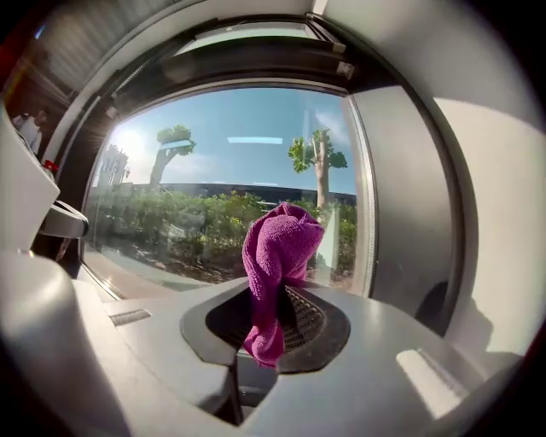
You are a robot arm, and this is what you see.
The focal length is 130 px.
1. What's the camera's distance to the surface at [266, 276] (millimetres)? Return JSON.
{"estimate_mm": 86}
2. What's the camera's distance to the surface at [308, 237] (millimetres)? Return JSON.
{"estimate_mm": 98}
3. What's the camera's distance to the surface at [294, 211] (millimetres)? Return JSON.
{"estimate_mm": 108}
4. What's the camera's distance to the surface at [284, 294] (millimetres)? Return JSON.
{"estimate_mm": 85}
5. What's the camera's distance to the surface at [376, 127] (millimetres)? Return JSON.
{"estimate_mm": 172}
